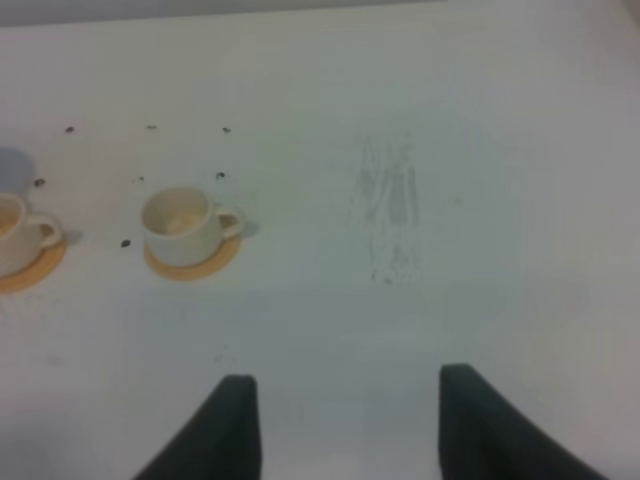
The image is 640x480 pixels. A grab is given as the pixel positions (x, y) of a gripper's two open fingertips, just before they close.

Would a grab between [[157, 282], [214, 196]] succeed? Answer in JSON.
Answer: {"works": true}

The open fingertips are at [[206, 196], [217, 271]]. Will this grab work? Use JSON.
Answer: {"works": true}

